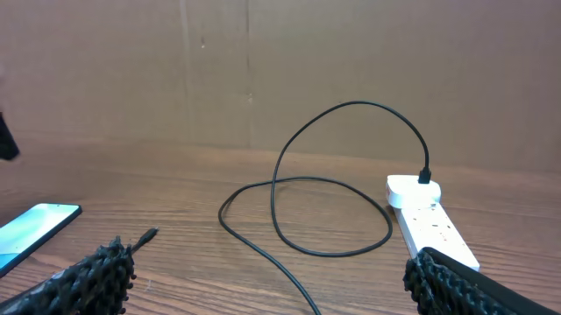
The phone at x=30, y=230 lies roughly 0.44 metres from the fingertips.
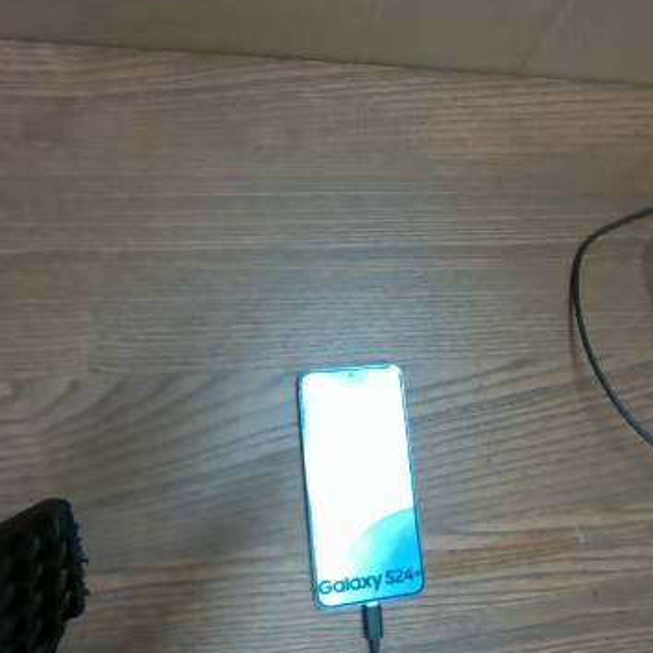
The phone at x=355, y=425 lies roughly 0.33 metres from the fingertips.
